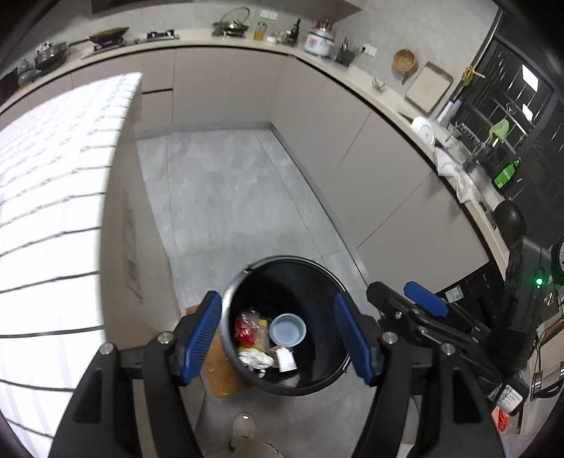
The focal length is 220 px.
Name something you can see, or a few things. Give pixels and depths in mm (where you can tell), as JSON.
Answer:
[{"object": "crumpled white paper wad", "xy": [255, 359], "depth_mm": 426}, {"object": "blue plastic cup", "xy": [288, 330]}]

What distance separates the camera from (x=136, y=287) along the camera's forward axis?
29.1cm

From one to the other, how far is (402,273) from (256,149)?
1368mm

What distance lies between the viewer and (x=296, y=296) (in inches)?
18.20

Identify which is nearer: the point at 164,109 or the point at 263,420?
the point at 263,420

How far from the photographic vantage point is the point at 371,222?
1.061 meters

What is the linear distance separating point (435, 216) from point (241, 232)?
0.973 m

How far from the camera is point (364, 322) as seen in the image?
8.6 cm

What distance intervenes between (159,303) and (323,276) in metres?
0.388

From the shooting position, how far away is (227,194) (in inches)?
50.79

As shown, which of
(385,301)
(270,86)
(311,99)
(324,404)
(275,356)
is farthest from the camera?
(270,86)

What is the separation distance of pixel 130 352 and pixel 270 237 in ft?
3.747

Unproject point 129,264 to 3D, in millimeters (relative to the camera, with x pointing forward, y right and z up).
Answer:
(283, -233, -41)

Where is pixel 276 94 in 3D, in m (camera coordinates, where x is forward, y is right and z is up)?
(1.500, 0.004, 1.206)

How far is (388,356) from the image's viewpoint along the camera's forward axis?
6.4cm

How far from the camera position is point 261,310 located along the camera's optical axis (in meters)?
0.510

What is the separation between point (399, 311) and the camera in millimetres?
128
